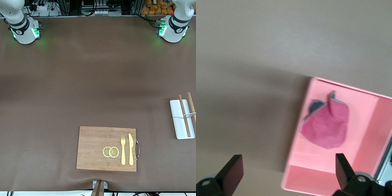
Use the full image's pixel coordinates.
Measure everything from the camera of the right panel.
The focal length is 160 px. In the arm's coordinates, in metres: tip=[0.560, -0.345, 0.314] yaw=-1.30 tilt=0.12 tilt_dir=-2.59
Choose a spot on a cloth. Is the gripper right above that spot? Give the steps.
Cloth: at (327, 125)
Spot straight below the gripper: (291, 93)
Gap right in the image ≈ 0.104 m
Gap up in the image ≈ -0.088 m
Image right, in the arm's axes = (cos(yaw), sin(yaw)) = (cos(-1.30), sin(-1.30)) = (0.267, -0.964)
Image up, in the arm's axes = (-sin(yaw), cos(yaw)) = (0.964, 0.267)
Move = gap right * image right + gap up * image up = 0.104 * (0.267, -0.964) + (-0.088) * (0.964, 0.267) = (-0.057, -0.124) m
New position = tip + move = (0.560, -0.345) + (-0.057, -0.124) = (0.503, -0.469) m
Distance to move = sqrt((-0.057)^2 + (-0.124)^2) = 0.136 m
Lined up (within 0.02 m)? 0.136 >= 0.02, so no
